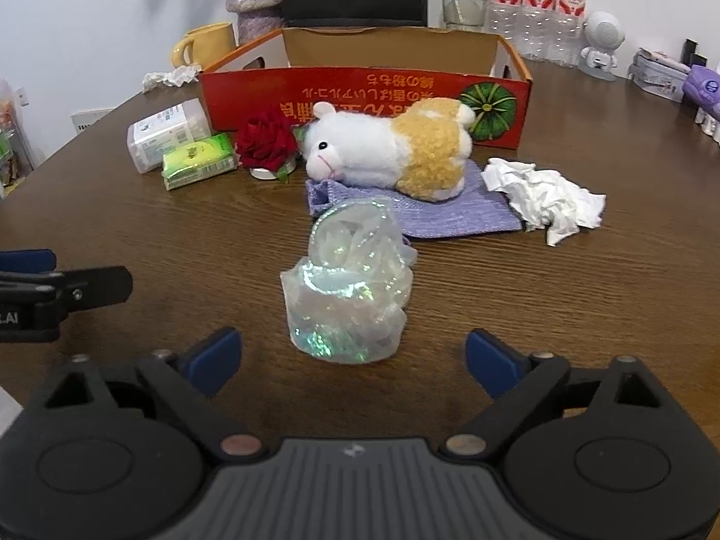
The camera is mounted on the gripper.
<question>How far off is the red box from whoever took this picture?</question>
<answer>34.2cm</answer>
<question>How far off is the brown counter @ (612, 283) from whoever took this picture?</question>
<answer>21.3cm</answer>
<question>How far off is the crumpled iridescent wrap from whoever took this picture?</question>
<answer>15.6cm</answer>
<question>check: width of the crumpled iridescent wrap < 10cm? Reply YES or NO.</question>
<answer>YES</answer>
